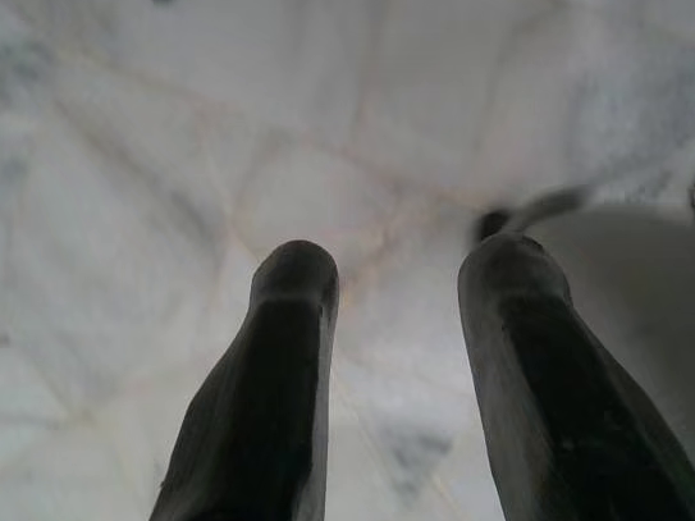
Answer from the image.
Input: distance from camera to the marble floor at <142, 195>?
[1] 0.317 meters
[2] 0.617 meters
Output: [2] 0.617 meters
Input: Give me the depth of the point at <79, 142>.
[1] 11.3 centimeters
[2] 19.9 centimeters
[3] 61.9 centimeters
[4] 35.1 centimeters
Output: [3] 61.9 centimeters
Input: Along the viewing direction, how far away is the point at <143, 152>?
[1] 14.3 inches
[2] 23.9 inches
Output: [2] 23.9 inches
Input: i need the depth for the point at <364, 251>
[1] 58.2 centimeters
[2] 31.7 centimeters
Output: [1] 58.2 centimeters
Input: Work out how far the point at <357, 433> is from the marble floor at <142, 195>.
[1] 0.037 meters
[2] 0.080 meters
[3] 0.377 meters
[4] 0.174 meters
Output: [3] 0.377 meters
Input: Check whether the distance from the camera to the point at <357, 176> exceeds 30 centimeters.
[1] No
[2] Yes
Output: [2] Yes
